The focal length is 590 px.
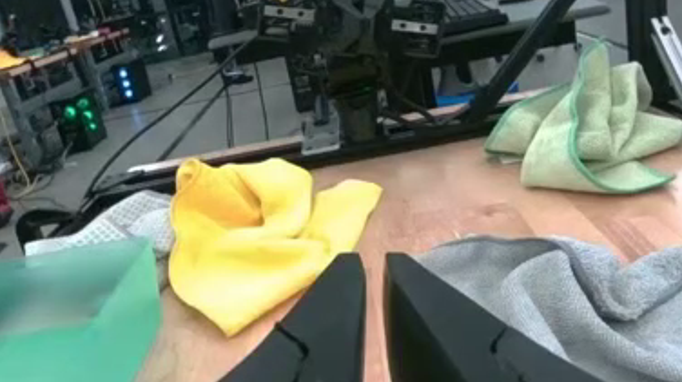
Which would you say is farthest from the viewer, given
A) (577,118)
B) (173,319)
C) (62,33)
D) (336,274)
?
(62,33)

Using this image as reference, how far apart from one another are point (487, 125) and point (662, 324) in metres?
0.431

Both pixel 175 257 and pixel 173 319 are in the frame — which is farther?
pixel 175 257

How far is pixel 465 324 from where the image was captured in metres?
0.076

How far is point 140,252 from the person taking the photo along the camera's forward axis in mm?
464

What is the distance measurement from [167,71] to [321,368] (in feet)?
16.436

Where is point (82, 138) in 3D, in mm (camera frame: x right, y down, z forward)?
(-1905, -387, 4235)

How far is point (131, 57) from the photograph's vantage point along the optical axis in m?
4.473

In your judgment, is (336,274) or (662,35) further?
(662,35)

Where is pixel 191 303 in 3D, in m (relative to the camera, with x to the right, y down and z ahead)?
(-0.124, 0.092, 0.481)

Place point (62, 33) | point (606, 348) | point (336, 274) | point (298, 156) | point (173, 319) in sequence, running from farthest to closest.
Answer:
point (62, 33) → point (298, 156) → point (173, 319) → point (606, 348) → point (336, 274)

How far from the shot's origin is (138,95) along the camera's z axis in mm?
4540

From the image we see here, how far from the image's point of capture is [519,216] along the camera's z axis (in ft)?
1.747

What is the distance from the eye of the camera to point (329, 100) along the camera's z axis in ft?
2.504

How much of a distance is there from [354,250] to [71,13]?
16.155ft

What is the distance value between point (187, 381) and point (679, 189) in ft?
1.451

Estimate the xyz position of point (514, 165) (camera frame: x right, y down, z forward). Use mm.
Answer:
(188, -28, 646)

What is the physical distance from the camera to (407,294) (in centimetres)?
8.8

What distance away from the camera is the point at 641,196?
524 millimetres

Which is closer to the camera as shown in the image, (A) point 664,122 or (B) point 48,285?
(B) point 48,285

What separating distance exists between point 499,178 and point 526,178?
0.041m

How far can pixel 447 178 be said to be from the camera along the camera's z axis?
2.124 feet

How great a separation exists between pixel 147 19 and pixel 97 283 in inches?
182.55
